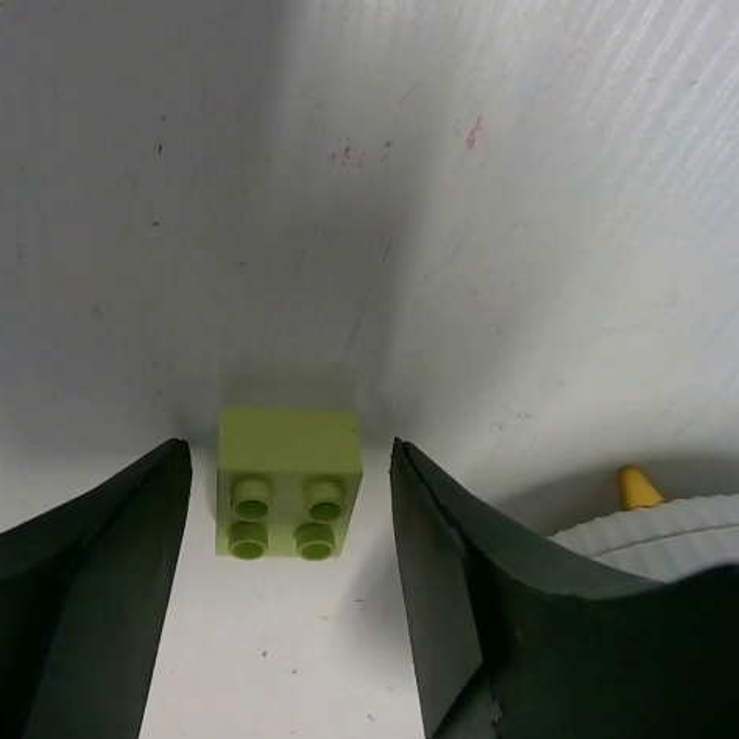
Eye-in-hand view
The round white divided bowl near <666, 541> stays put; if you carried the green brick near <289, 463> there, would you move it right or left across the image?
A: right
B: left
A
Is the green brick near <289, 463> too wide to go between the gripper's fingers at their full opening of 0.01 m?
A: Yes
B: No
A
